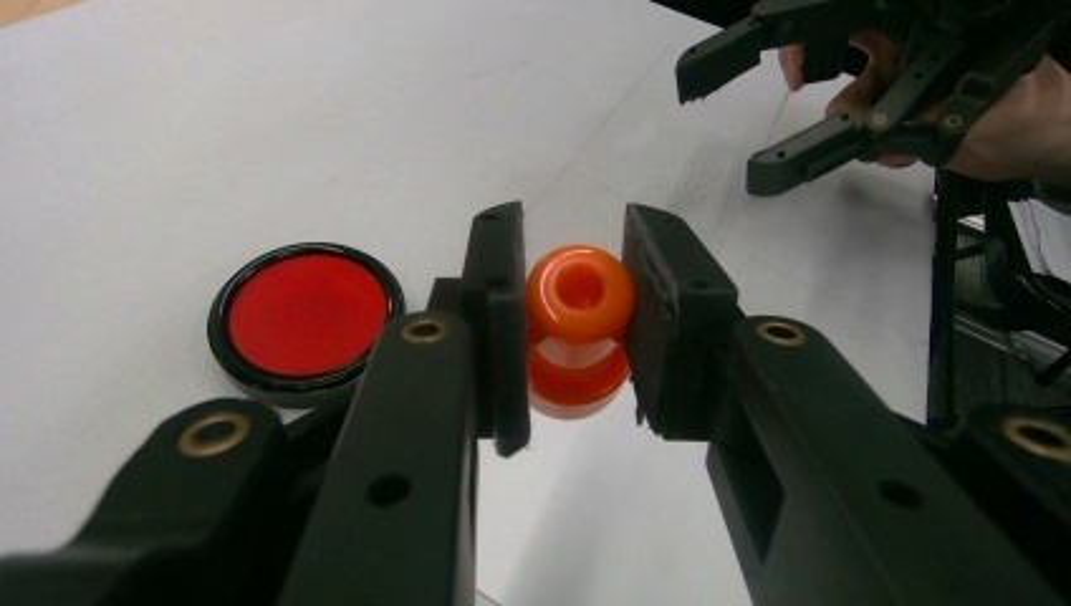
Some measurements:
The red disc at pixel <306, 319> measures 2 in across.
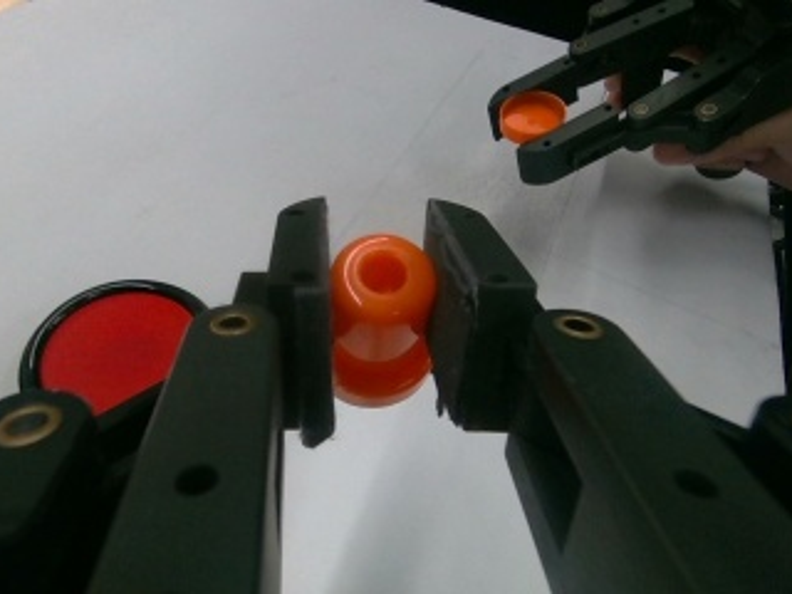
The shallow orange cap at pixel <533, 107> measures 1 in across.
